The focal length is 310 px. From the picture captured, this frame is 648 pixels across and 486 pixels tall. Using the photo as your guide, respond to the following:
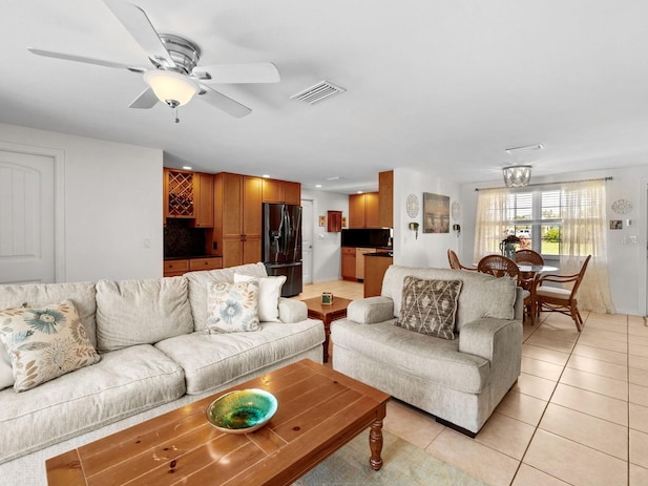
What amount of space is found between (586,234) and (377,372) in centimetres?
488

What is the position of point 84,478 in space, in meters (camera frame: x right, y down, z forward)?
(-0.80, 0.79, 1.04)

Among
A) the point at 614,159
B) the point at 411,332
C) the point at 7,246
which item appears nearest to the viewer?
the point at 411,332

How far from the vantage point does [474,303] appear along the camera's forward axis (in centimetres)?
244

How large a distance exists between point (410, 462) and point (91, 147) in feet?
13.5

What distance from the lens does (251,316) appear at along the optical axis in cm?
246

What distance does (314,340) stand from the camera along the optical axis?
8.53 feet

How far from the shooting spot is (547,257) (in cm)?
564

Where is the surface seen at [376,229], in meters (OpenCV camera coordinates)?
(1.34, -0.35, 8.05)

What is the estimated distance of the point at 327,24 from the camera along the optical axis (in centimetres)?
150

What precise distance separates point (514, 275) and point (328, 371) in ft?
10.4

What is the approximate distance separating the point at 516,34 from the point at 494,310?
1.75 metres

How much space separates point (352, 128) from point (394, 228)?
2.37 metres

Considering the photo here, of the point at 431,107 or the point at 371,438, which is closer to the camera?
the point at 371,438

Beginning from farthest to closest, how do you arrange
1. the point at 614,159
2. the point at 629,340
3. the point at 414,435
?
the point at 614,159 → the point at 629,340 → the point at 414,435

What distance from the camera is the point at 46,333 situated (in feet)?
5.55

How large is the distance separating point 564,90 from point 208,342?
3058 millimetres

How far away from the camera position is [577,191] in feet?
17.1

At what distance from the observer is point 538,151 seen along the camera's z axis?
3.88 meters

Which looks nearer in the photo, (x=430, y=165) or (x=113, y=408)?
(x=113, y=408)

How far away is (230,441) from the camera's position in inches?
48.4

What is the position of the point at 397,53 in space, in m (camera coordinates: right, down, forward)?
(0.41, -1.06, 1.75)

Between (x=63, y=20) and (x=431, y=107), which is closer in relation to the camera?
(x=63, y=20)
